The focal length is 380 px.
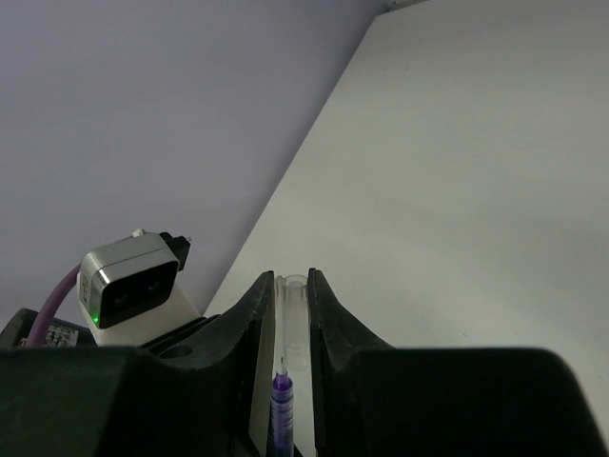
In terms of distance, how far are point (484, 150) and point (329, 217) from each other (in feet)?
0.757

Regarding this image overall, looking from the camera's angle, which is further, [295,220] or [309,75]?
[309,75]

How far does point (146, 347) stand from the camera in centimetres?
19.9

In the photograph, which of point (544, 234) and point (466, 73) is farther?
point (466, 73)

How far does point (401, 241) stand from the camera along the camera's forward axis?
43.2 cm

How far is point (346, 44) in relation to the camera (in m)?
0.732

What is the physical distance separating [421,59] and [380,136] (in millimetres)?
135

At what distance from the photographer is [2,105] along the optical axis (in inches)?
20.40

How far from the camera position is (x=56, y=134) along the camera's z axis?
557mm

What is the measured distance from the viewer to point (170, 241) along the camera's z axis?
0.207 m

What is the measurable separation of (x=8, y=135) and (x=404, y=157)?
1.828 feet

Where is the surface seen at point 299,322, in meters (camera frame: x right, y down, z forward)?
(-0.003, 0.037, 0.155)

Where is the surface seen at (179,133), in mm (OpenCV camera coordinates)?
(-216, -166, 638)

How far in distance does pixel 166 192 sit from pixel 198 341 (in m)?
0.622

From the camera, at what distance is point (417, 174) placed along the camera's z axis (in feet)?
1.508

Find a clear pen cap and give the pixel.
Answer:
(292, 313)

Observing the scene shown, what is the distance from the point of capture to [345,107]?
0.665 metres
